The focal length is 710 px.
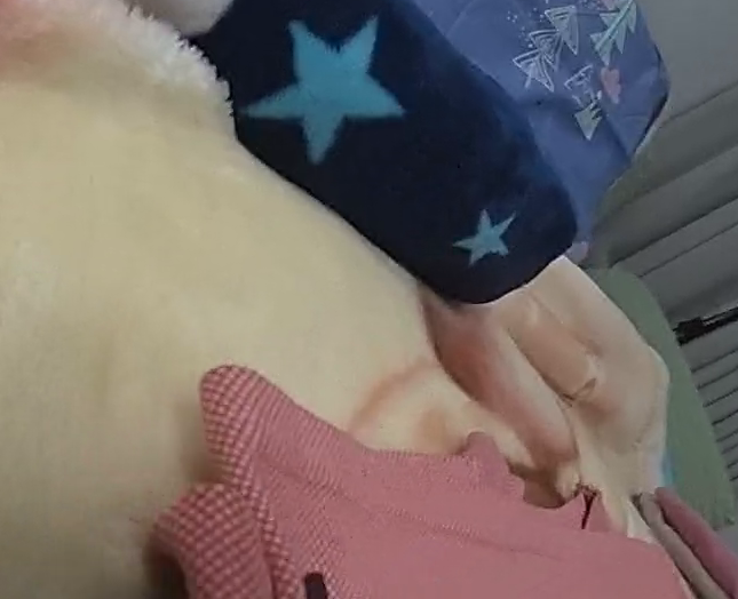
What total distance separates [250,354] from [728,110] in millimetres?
1735

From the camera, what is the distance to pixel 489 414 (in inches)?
10.86

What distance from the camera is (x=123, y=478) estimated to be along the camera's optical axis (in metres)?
0.11

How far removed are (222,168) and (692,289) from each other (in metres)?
1.45

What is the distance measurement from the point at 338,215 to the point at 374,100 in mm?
51

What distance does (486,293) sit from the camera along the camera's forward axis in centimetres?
32.5

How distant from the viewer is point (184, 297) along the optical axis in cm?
14.9

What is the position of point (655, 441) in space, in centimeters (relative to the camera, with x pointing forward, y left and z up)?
(87.7, -39.1, -17.6)

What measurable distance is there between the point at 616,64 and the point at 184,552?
4.205 feet

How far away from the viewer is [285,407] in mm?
139

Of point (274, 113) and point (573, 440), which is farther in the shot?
point (573, 440)

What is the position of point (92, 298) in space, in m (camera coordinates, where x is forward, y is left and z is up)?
(0.124, 0.051, 0.001)

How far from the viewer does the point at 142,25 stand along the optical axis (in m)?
0.18

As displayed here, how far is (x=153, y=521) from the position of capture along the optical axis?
0.11 meters

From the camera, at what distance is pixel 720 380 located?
1308 millimetres

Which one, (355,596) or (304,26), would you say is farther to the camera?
(304,26)

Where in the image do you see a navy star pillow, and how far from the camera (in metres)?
(310,66), 0.237 metres

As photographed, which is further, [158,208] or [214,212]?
[214,212]
